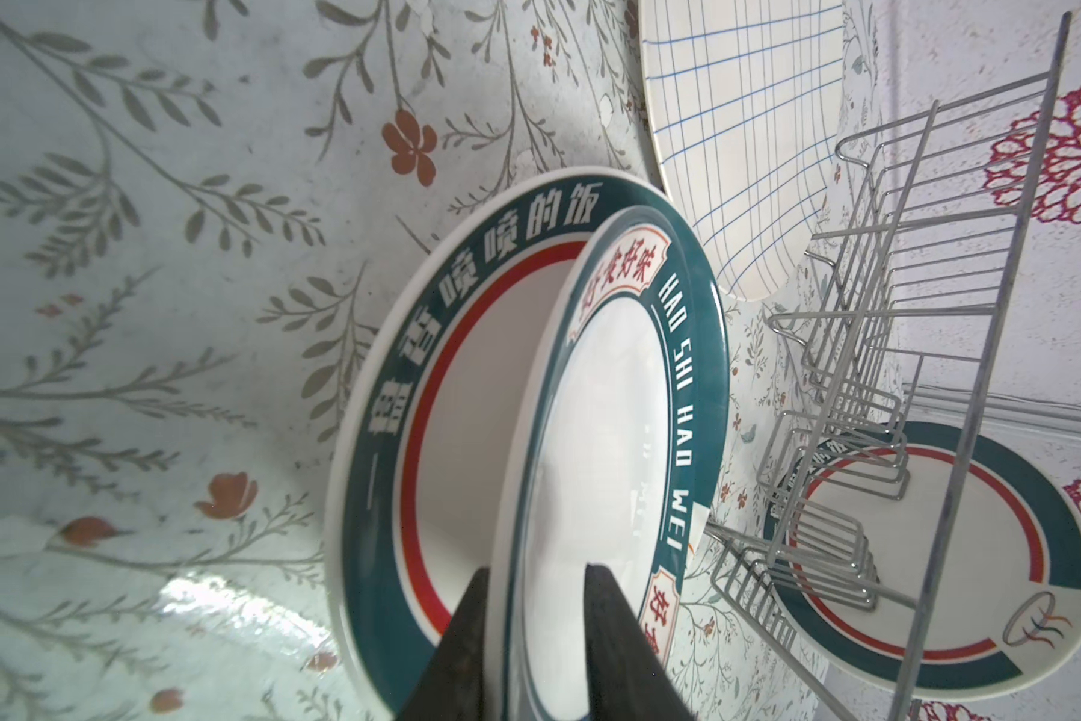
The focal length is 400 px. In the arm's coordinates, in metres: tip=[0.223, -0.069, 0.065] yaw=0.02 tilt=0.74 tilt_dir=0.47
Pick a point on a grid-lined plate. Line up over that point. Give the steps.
Grid-lined plate: at (740, 61)
Going straight down, the gripper lands at: (425, 491)
Error right in the image ≈ 0.196 m
Error up in the image ≈ 0.185 m
Image right, in the arm's axes = (cos(yaw), sin(yaw)) = (cos(0.02), sin(0.02)) = (1.000, 0.020)
Image up, in the arm's axes = (-sin(yaw), cos(yaw)) = (-0.020, 1.000)
Move = error right × image right + error up × image up = 0.196 × (1.000, 0.020) + 0.185 × (-0.020, 1.000) = (0.192, 0.189) m
Target = tip + move = (0.223, -0.069) + (0.192, 0.189) = (0.415, 0.120) m
Length of the move = √(0.192² + 0.189²) = 0.269 m
Lined up to begin with (within 0.02 m)? 0.269 ≥ 0.02, so no
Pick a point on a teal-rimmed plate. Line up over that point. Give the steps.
Teal-rimmed plate: at (615, 452)
Going straight down, the gripper lands at: (425, 491)
Error right in the image ≈ 0.083 m
Error up in the image ≈ -0.004 m
Image right, in the arm's axes = (cos(yaw), sin(yaw)) = (cos(0.02), sin(0.02)) = (1.000, 0.020)
Image up, in the arm's axes = (-sin(yaw), cos(yaw)) = (-0.020, 1.000)
Move = error right × image right + error up × image up = 0.083 × (1.000, 0.020) + (-0.004) × (-0.020, 1.000) = (0.083, -0.002) m
Target = tip + move = (0.223, -0.069) + (0.083, -0.002) = (0.306, -0.071) m
Length of the move = √(0.083² + (-0.002)²) = 0.083 m
Lined up to begin with (within 0.02 m)? 0.083 ≥ 0.02, so no
